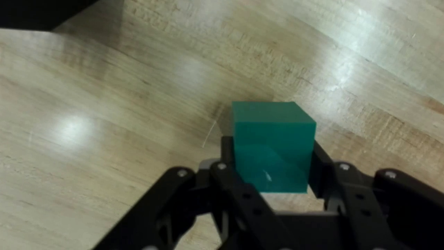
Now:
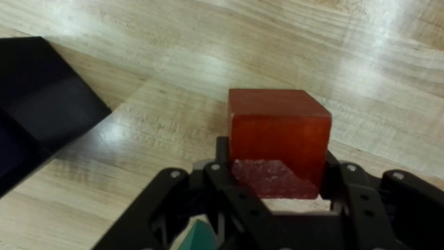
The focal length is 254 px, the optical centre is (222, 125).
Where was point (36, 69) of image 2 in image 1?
out of view
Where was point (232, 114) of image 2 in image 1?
moved
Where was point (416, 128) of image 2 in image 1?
[419, 44]
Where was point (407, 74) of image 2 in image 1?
out of view
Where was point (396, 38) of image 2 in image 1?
out of view
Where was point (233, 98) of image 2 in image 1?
moved
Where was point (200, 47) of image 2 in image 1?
out of view
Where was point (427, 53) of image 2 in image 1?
out of view
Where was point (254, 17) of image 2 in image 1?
out of view
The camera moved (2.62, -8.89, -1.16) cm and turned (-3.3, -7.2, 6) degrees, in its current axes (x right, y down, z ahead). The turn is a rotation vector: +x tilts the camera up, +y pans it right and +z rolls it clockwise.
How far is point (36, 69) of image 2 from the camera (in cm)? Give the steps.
Same point in image 1: out of view, so can't triangulate
Depth by eye ≈ 14.3 cm
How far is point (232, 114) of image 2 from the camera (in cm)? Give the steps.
Same point in image 1: it moved, so can't triangulate
Depth by eye ≈ 12.4 cm
